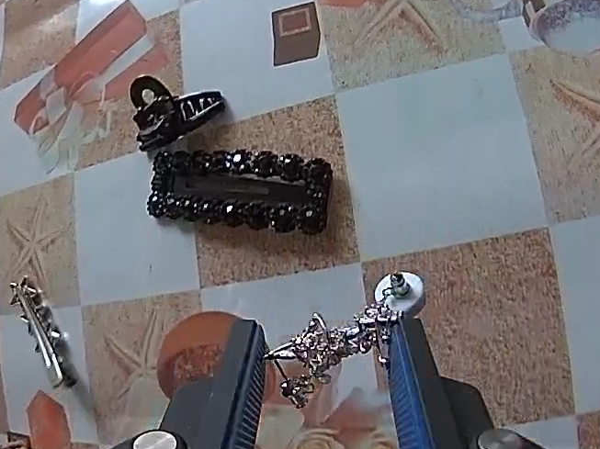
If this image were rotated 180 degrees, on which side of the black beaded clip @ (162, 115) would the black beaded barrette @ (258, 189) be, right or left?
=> left
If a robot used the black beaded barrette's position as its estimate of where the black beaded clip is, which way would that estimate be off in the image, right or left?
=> right
